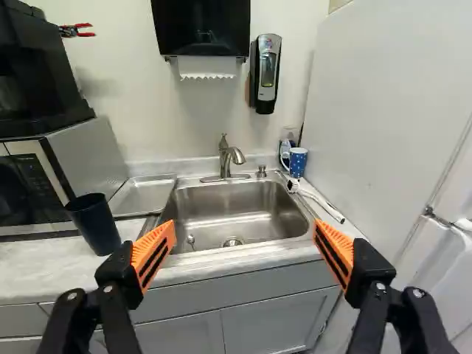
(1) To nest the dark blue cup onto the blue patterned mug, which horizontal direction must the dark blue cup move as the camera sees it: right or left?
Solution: right
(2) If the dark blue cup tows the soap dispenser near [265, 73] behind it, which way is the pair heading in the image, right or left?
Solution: left
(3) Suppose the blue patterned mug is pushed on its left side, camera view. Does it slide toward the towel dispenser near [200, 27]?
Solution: no
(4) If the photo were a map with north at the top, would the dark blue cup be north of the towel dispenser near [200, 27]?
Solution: no
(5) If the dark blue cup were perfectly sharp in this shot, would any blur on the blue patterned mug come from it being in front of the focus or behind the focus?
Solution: behind the focus
